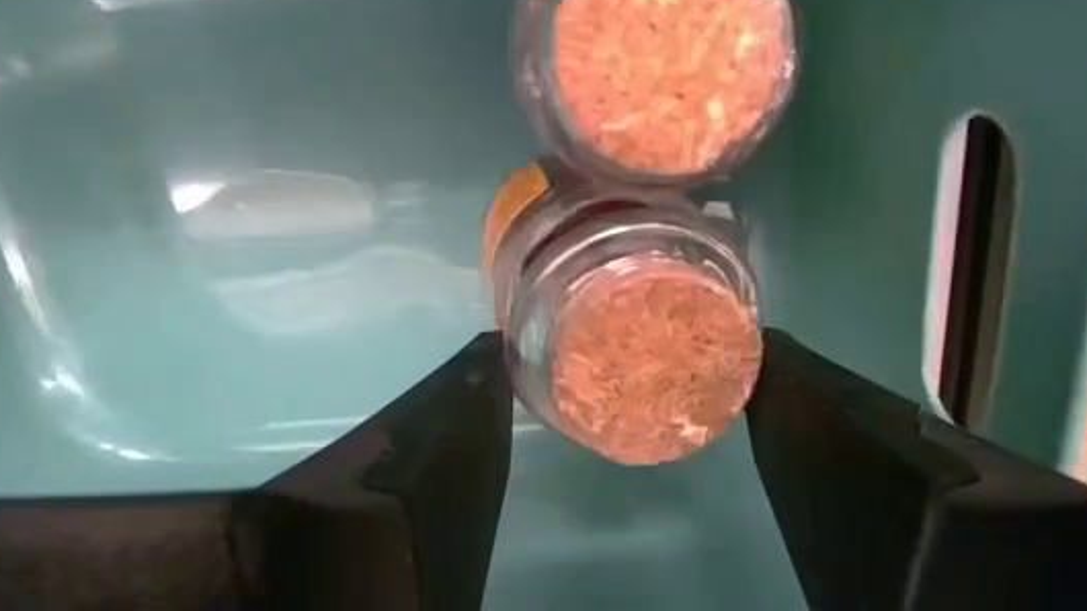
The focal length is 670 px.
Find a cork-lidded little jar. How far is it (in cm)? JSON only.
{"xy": [632, 355], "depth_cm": 8.2}
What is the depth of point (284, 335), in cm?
16.3
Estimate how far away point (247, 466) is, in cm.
17.5
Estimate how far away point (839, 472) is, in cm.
7.5
